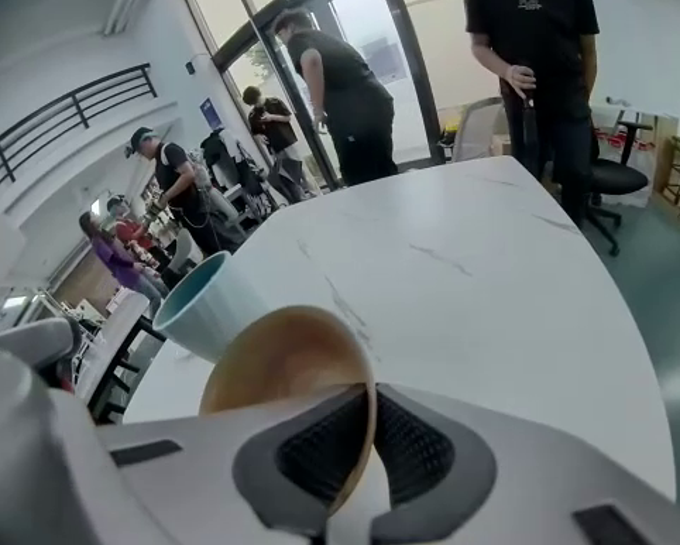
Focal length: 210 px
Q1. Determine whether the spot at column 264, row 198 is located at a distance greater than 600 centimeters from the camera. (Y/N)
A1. N

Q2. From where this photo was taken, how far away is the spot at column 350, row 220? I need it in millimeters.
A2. ~391 millimeters

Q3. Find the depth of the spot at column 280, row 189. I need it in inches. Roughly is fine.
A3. ~105 inches

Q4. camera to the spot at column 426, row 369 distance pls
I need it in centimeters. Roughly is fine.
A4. ~15 centimeters

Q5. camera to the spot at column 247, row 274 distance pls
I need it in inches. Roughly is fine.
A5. ~17 inches

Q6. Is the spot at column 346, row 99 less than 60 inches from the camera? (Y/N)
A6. Y

